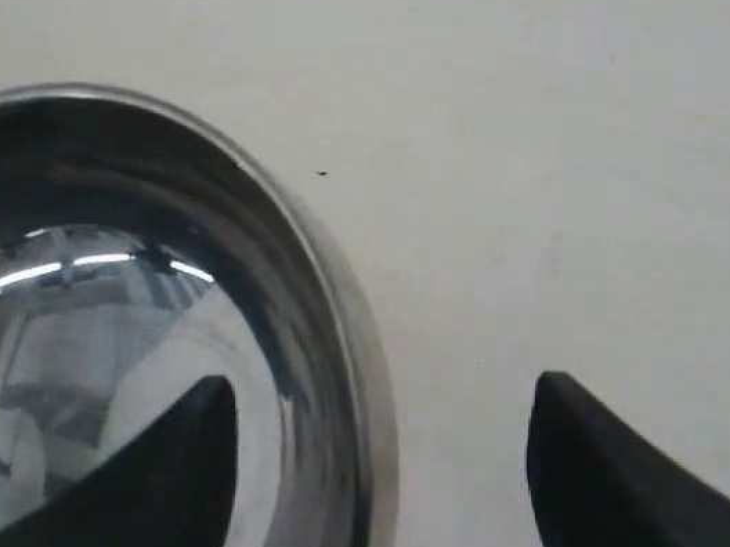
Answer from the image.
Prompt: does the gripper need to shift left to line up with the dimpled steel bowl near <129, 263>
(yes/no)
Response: Yes.

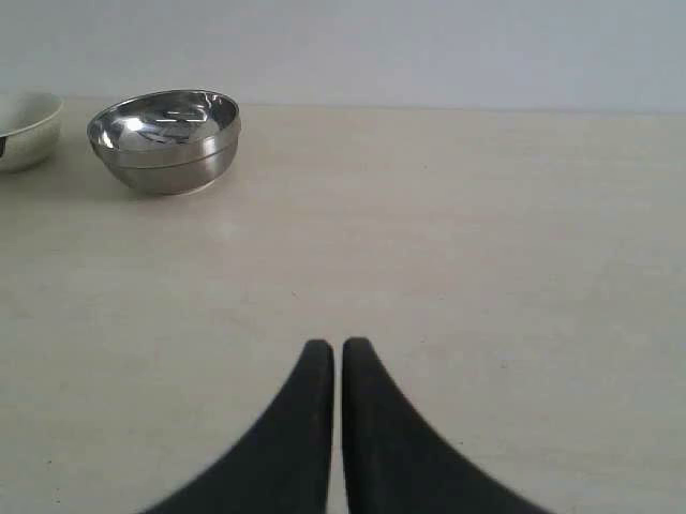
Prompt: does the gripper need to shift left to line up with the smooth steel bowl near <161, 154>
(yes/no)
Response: Yes.

